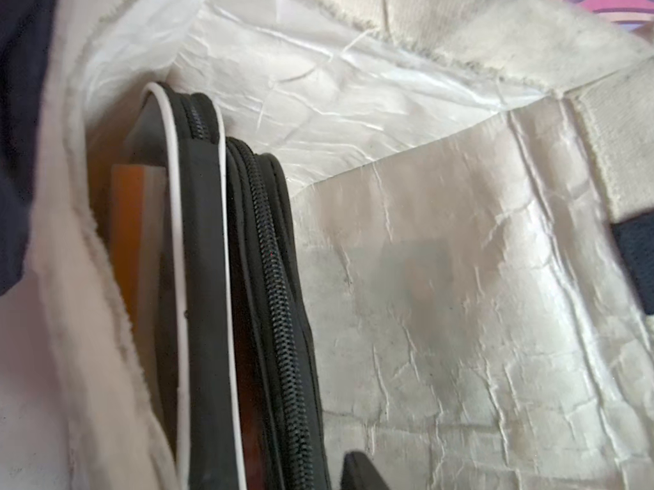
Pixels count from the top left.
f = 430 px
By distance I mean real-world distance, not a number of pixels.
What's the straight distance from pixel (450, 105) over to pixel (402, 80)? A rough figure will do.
About 3 centimetres.

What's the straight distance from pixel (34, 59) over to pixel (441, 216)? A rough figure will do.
About 19 centimetres.

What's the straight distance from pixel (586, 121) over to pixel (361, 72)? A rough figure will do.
About 9 centimetres.

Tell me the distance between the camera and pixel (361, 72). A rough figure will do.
Depth: 14 centimetres.

